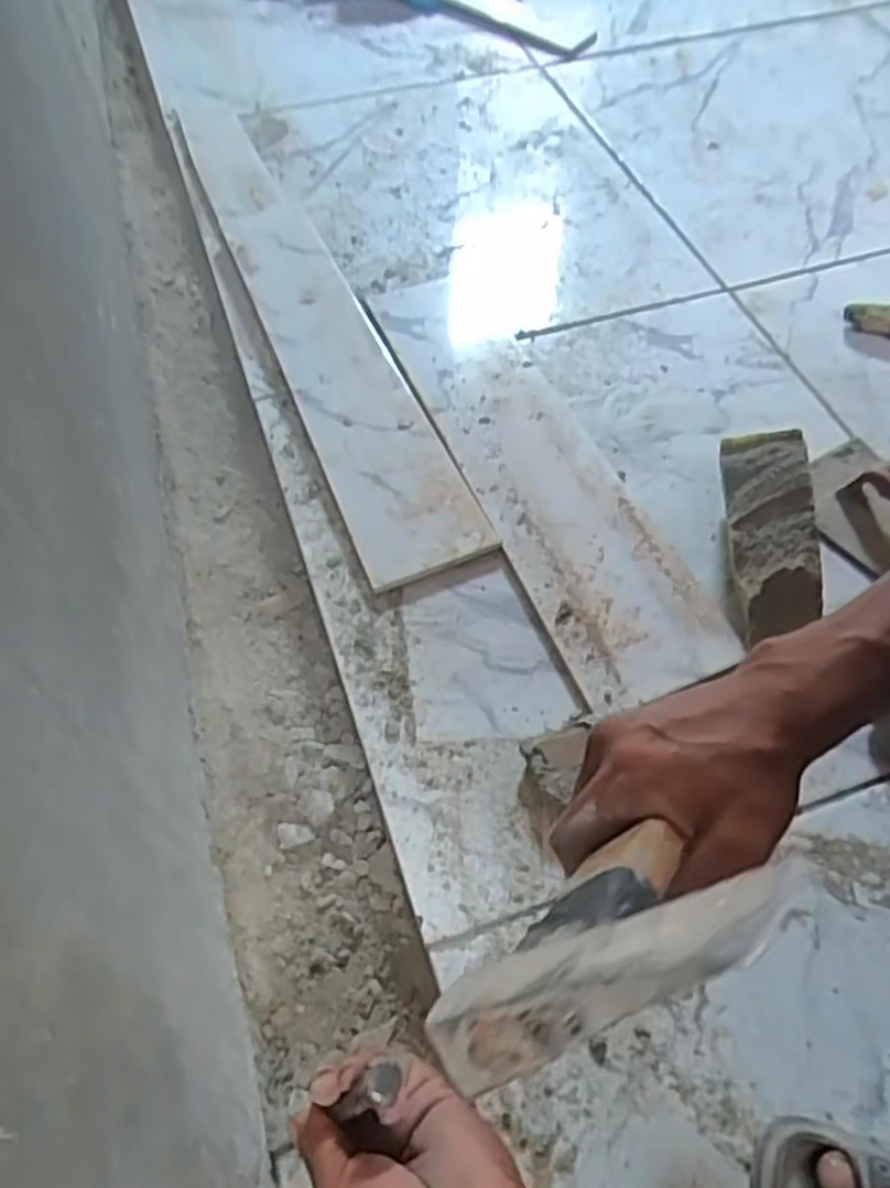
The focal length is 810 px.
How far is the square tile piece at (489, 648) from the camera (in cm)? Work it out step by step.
Edge pixels: (455, 569), (517, 741)
Real size ≈ 13.6 cm
Size in the image = √((517 − 455)² + (741 − 569)²) = 183 px
Distance from the camera = focal length × real size ÷ size in the image = 810 × 13.6 ÷ 183 = 60.2 cm
